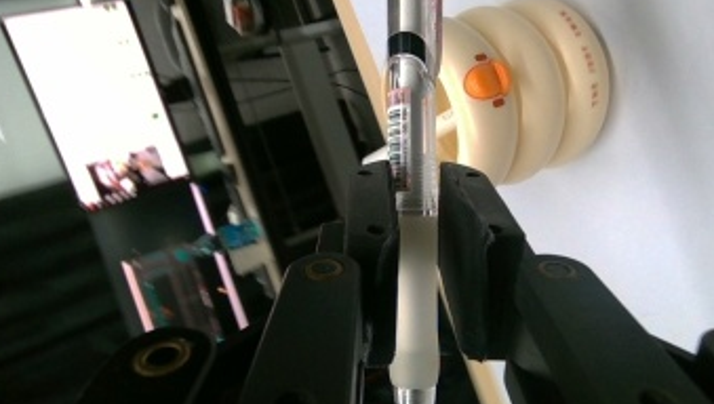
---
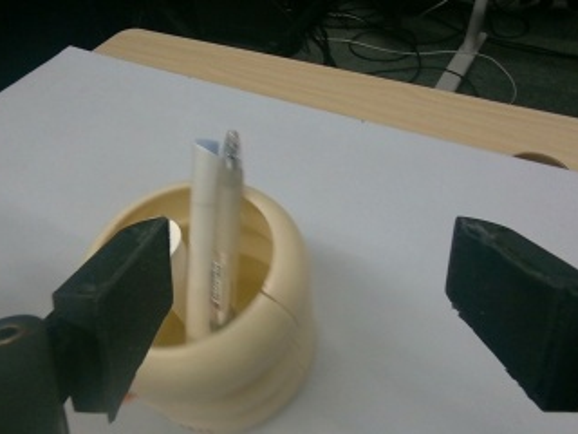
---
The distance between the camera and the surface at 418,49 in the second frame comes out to 1.51 m.
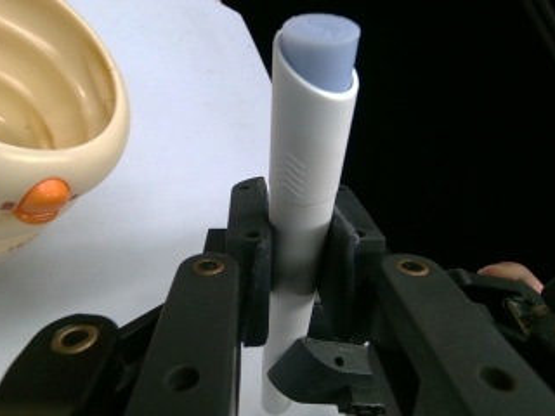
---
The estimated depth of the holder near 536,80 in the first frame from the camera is 0.22 m.
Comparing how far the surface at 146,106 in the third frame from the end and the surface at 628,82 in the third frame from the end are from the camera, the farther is the surface at 146,106 in the third frame from the end.
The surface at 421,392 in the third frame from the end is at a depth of 0.09 m.
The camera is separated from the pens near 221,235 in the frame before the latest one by 0.18 m.
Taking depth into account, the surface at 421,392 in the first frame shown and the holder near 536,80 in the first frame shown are 0.17 m apart.
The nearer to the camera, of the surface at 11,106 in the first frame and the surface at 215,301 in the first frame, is the surface at 215,301 in the first frame.
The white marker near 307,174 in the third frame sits 0.08 m from the camera.
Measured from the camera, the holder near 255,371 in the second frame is 0.15 m away.
